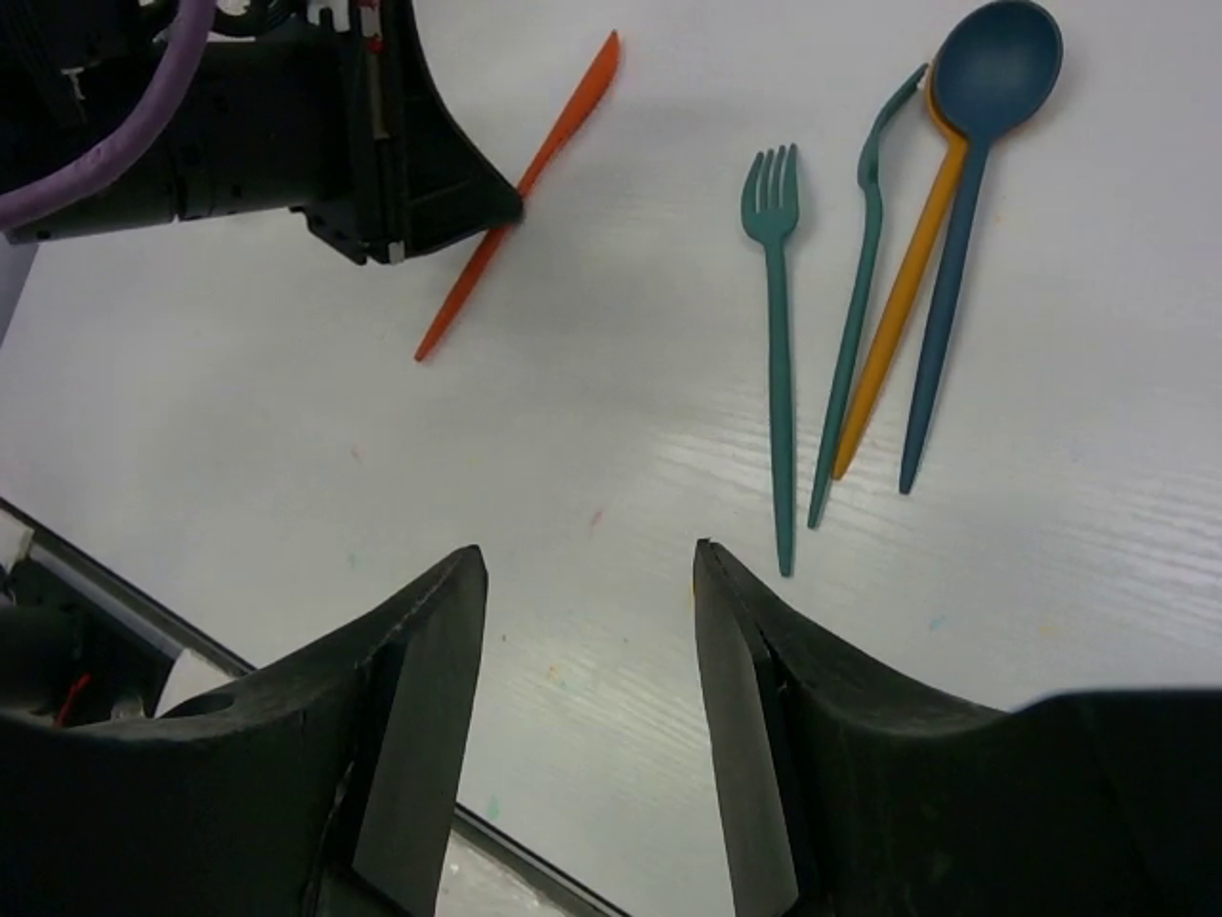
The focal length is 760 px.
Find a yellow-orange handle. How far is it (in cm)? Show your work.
Location: (884, 344)
Edge pixels: (835, 478), (961, 138)
Size in the image = sqrt((961 - 835)^2 + (478 - 138)^2) = 363 px
Real size ≈ 13.2 cm
Distance = focal length * real size / size in the image = 760 * 13.2 / 363 = 27.6 cm
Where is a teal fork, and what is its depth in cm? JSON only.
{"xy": [770, 191], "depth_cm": 30.0}
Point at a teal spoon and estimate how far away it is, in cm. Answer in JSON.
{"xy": [867, 163], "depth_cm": 28.3}
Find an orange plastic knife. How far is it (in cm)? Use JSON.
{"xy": [600, 75], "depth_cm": 36.3}
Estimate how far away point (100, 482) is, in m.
0.506
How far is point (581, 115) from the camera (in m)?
0.367
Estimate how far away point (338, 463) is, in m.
0.401
